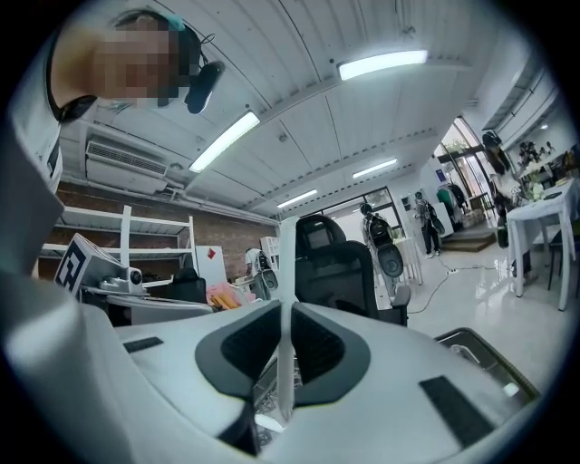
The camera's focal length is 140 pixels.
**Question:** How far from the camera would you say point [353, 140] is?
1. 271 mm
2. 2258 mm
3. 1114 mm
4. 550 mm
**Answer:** 2.

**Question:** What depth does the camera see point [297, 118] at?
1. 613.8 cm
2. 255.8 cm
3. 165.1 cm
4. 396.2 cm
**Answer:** 3.

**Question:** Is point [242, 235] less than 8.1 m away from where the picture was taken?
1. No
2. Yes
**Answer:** 2.

